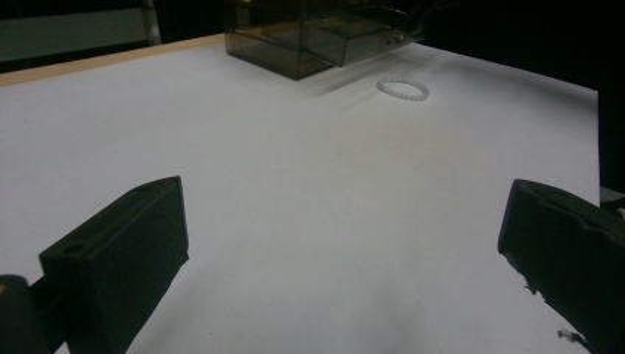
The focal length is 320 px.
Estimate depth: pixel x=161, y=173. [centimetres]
23.1 centimetres.
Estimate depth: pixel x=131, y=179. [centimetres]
22.3 centimetres.
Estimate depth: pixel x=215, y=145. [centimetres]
26.6 centimetres.
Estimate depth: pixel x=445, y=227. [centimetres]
21.4 centimetres.
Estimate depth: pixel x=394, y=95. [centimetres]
38.9 centimetres.
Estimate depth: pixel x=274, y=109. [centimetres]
32.9 centimetres.
